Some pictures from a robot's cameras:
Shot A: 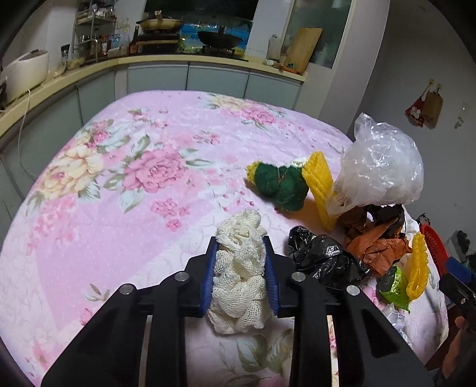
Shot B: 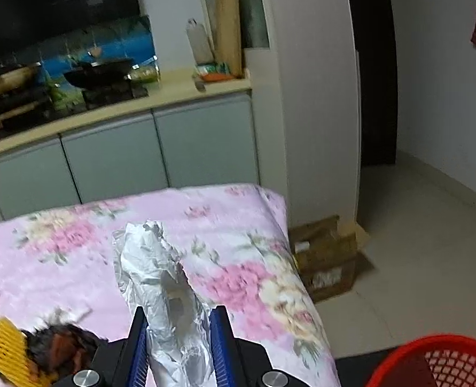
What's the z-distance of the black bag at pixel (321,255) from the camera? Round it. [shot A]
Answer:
About 11cm from the camera.
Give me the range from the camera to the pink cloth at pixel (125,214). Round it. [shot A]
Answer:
It's roughly 14cm from the lens.
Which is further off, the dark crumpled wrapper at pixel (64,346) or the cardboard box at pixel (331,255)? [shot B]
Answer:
It would be the cardboard box.
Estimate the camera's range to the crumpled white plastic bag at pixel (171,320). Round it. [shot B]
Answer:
10cm.
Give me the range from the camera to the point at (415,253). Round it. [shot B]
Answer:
It's about 139cm away.
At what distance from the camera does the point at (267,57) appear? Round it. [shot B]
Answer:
Somewhere near 102cm.
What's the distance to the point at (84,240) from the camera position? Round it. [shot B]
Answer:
Estimated at 46cm.
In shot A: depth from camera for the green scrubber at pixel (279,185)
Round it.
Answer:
I'd estimate 18cm.
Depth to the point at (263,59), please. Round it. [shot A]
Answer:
It's about 128cm away.
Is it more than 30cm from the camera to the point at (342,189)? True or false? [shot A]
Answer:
False.
